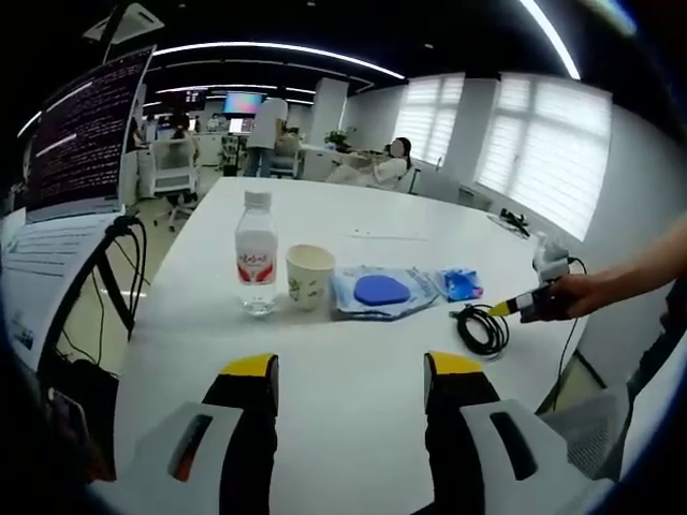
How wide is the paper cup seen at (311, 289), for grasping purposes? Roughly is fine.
6 centimeters
